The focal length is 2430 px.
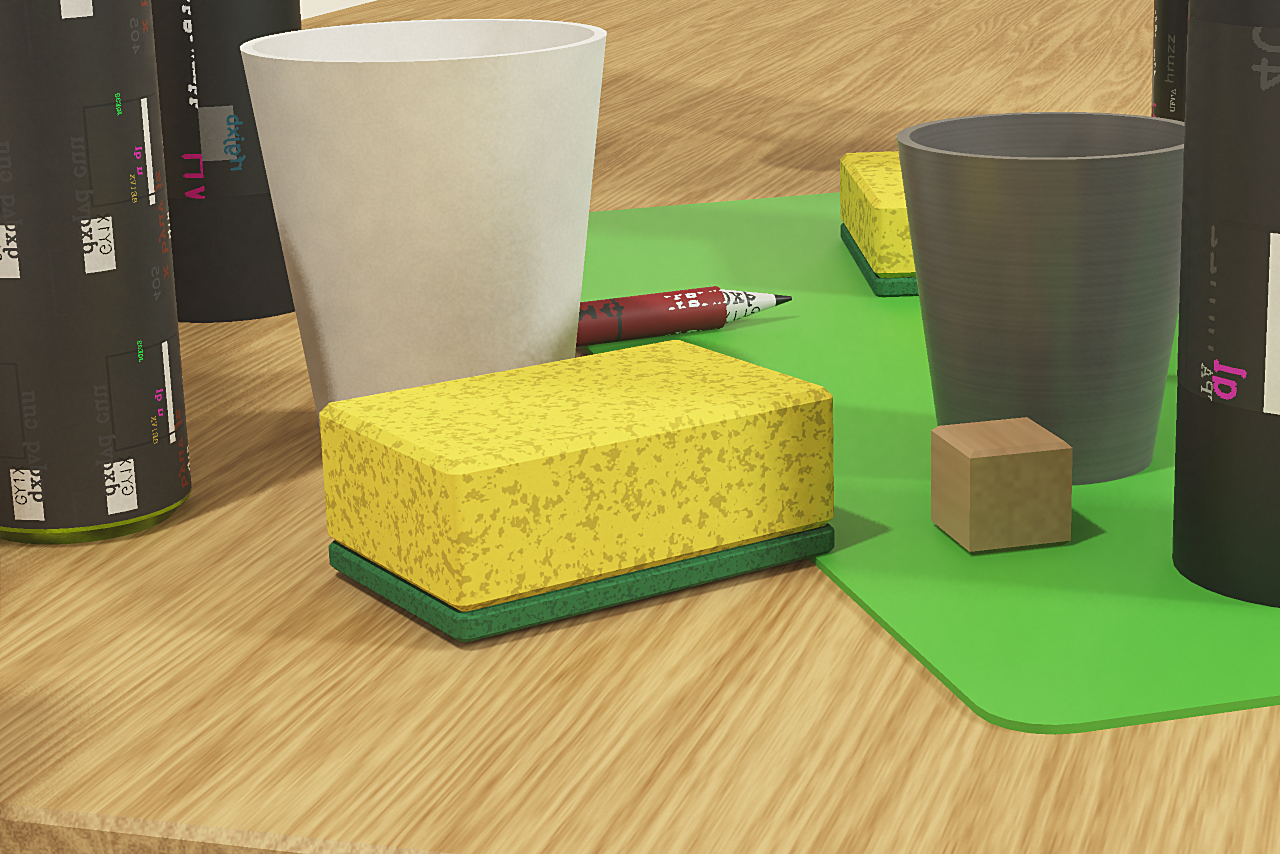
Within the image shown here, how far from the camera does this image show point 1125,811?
0.400 metres

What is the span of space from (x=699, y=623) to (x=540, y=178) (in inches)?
5.62

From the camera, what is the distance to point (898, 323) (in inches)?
28.87

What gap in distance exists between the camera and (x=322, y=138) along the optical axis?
578mm

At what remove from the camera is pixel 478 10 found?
1695mm

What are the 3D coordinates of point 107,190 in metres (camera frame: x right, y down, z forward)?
(-0.118, -0.052, 0.536)

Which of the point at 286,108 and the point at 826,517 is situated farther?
the point at 286,108

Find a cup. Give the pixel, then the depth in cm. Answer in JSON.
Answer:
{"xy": [1050, 273], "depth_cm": 54.8}

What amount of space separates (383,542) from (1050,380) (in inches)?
6.38

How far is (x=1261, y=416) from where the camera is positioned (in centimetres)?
47.8

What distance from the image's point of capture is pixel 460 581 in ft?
1.562

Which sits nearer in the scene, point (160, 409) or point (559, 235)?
point (160, 409)

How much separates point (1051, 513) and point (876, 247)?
0.830 feet

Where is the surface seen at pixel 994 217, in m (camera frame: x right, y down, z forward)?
(0.080, -0.047, 0.547)

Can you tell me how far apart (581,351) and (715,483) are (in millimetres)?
220

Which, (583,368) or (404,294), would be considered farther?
(404,294)

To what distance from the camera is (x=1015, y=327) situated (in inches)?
21.87

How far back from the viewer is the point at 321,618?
0.502m

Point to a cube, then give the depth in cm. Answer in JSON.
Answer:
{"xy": [1001, 485], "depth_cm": 51.8}
